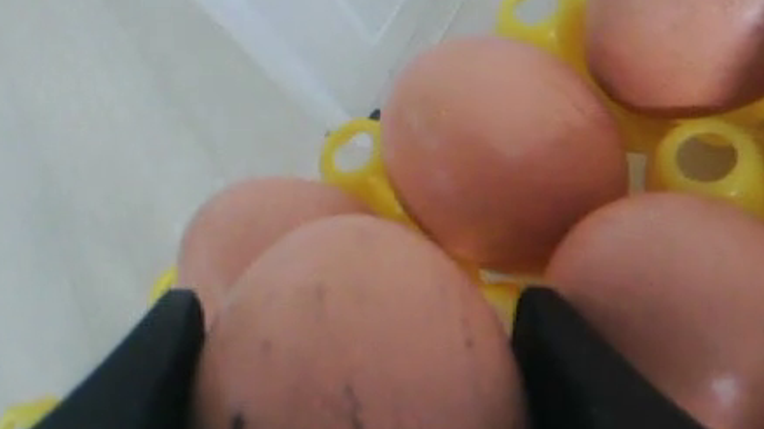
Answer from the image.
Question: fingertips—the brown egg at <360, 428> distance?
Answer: about 4 centimeters

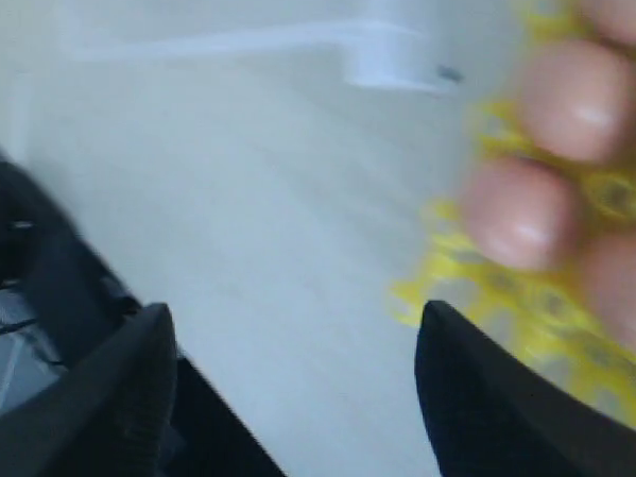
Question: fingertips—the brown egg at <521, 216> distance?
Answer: about 11 centimeters

